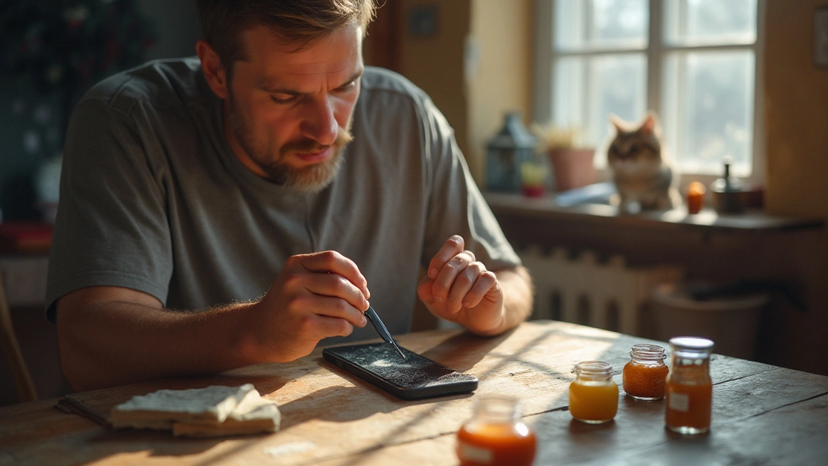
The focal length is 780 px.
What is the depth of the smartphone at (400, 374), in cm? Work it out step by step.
Edges: (322, 352), (477, 386)
True span across the view ≈ 25.2 cm
Span in the image = √((477 - 322)² + (386 - 352)²) = 159 px
Depth = focal length · true span / span in the image = 780 · 25.2 / 159 = 123.6 cm
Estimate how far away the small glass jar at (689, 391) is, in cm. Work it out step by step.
Edges: (690, 337), (687, 434)
True span across the view ≈ 12.6 cm
Span in the image = √((690 - 687)² + (434 - 337)²) = 97 px
Depth = focal length · true span / span in the image = 780 · 12.6 / 97 = 101.3 cm
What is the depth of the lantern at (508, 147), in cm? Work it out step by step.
Edges: (516, 114), (487, 190)
True span across the view ≈ 33.0 cm
Span in the image = √((516 - 487)² + (190 - 114)²) = 81 px
Depth = focal length · true span / span in the image = 780 · 33.0 / 81 = 317.8 cm
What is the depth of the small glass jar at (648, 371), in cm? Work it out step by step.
Edges: (645, 344), (645, 399)
True span across the view ≈ 8.2 cm
Span in the image = 399 - 344 = 55 px
Depth = focal length · true span / span in the image = 780 · 8.2 / 55 = 116.3 cm
